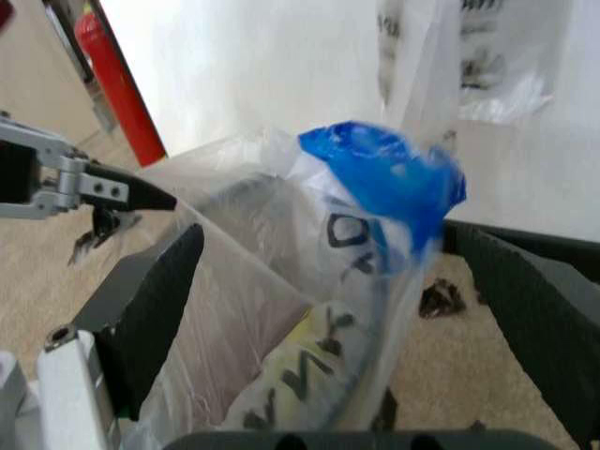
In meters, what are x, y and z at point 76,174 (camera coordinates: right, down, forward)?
(-0.135, -0.024, 0.186)

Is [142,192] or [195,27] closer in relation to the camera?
[142,192]

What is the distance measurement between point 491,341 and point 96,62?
1020 mm

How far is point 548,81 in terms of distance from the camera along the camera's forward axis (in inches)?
13.62

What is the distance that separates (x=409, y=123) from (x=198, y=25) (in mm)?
451

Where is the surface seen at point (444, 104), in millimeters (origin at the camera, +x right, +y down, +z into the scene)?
(157, -98, 323)

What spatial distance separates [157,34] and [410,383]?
72.2cm

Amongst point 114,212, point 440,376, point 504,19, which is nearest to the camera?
point 114,212

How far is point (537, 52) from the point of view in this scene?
0.340 metres

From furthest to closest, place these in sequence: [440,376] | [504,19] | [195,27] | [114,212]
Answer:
[195,27]
[440,376]
[504,19]
[114,212]

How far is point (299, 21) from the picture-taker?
1.568 ft

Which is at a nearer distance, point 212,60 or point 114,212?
point 114,212

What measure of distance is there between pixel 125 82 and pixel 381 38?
75.6 centimetres

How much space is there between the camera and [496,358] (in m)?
0.401

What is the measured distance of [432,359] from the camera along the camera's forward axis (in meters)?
0.424

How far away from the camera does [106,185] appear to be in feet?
0.661

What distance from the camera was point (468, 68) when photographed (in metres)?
0.386

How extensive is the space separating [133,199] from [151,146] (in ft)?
2.632

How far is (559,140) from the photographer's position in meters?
0.367

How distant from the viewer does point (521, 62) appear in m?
0.351

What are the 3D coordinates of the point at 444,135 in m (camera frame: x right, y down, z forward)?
(0.167, -0.078, 0.344)

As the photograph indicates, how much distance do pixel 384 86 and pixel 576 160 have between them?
0.788ft

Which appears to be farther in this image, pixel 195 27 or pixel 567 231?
pixel 195 27
